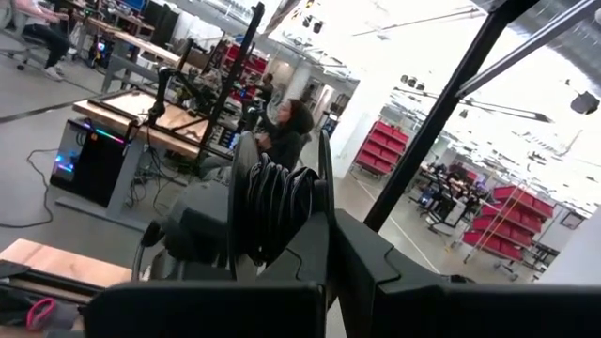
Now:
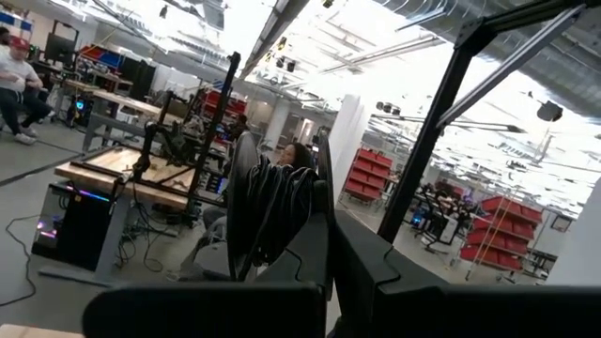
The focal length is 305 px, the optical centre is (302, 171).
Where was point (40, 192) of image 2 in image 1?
[59, 127]
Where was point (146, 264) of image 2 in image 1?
[155, 207]
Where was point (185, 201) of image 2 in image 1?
[196, 151]
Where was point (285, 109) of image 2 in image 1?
[306, 72]
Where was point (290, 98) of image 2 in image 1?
[313, 61]
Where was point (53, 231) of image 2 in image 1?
[70, 165]
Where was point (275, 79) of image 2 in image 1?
[299, 39]
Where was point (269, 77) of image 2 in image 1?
[293, 37]
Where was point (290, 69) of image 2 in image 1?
[316, 30]
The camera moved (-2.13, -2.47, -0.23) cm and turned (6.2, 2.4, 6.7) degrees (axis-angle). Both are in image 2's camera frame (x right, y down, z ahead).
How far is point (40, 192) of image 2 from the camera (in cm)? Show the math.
Same point in image 1: (59, 127)
Lens distortion: small
Without the rotation = (59, 127) rotated by (-6.2, -2.4, -6.7) degrees = (37, 189)
Parallax in x = 37 - 40 = -3 px, too small to triangulate
Estimated depth: about 288.0 cm
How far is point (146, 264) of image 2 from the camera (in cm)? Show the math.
Same point in image 1: (155, 207)
Lens distortion: small
Without the rotation = (155, 207) rotated by (-6.2, -2.4, -6.7) degrees = (143, 261)
Parallax in x = 143 - 146 = -3 px, too small to triangulate
Estimated depth: about 240.6 cm
